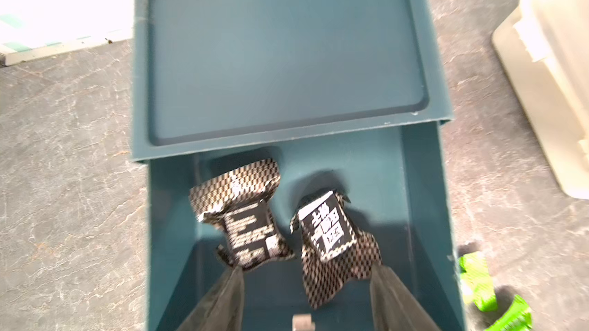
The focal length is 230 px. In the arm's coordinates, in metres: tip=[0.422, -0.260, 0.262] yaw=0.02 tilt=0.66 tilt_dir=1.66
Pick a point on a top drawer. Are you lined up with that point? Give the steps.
Top drawer: pixel (286, 45)
Spot straight below the gripper: (308, 246)
Offset right in the image ≈ -0.011 m
Offset up in the image ≈ 0.119 m
Image right, in the arm's axes = (cos(yaw), sin(yaw)) = (cos(0.02), sin(0.02)) = (1.000, 0.020)
Image up, in the arm's axes = (-sin(yaw), cos(yaw)) = (-0.020, 1.000)
Move = offset right * image right + offset up * image up = -0.011 * (1.000, 0.020) + 0.119 * (-0.020, 1.000) = (-0.013, 0.119) m
Target = tip + move = (0.422, -0.260) + (-0.013, 0.119) = (0.409, -0.141) m
Distance to move = sqrt((-0.013)^2 + 0.119^2) = 0.120 m
Lined up (within 0.02 m)? 0.120 >= 0.02, so no
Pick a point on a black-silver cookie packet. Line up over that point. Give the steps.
Black-silver cookie packet: pixel (228, 201)
Spot straight below the gripper: (308, 246)
Offset right in the image ≈ -0.062 m
Offset up in the image ≈ 0.031 m
Image right, in the arm's axes = (cos(yaw), sin(yaw)) = (cos(0.02), sin(0.02)) = (1.000, 0.020)
Image up, in the arm's axes = (-sin(yaw), cos(yaw)) = (-0.020, 1.000)
Move = offset right * image right + offset up * image up = -0.062 * (1.000, 0.020) + 0.031 * (-0.020, 1.000) = (-0.063, 0.030) m
Target = tip + move = (0.422, -0.260) + (-0.063, 0.030) = (0.359, -0.230) m
Distance to move = sqrt((-0.063)^2 + 0.030^2) = 0.070 m
Lined up before moving (within 0.02 m)? 0.070 >= 0.02, so no
